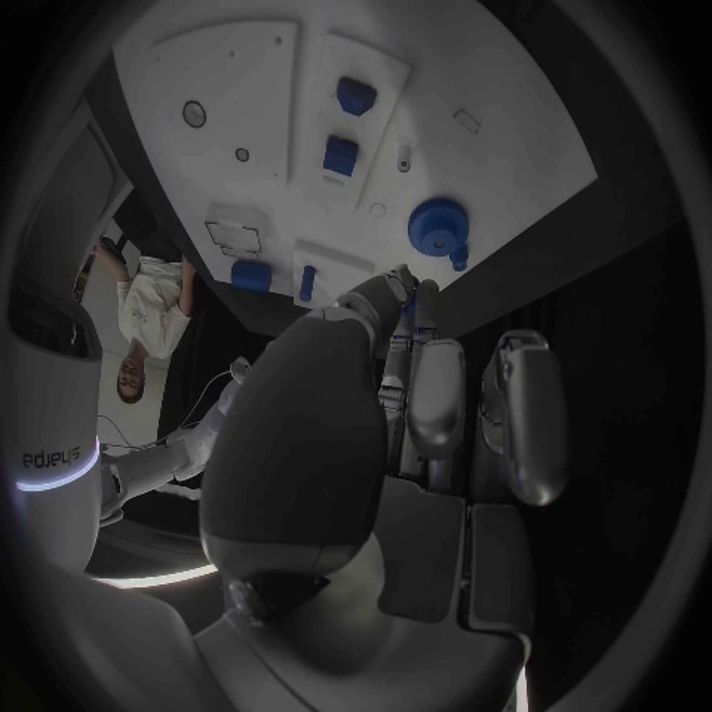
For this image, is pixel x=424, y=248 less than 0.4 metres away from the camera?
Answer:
Yep.
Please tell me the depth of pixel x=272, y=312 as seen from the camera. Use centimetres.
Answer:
45
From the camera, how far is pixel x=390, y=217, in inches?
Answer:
7
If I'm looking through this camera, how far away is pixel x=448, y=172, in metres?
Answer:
0.13
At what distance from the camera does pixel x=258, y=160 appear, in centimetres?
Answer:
12
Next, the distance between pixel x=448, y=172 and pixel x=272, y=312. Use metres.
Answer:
0.43
